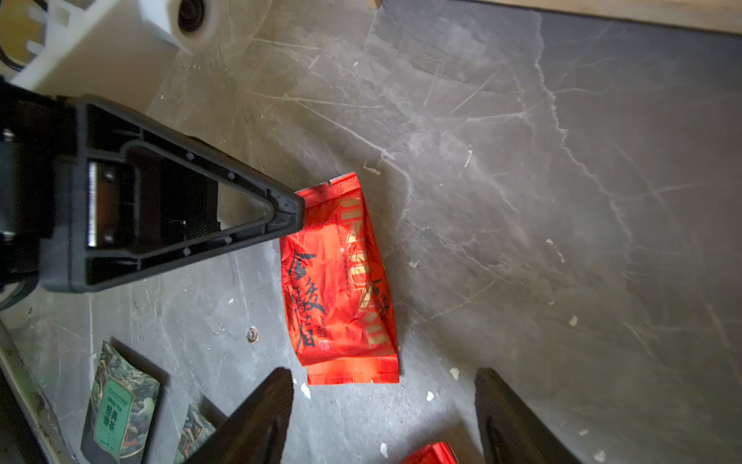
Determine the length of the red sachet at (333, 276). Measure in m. 0.103 metres
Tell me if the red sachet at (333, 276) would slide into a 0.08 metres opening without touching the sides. Yes
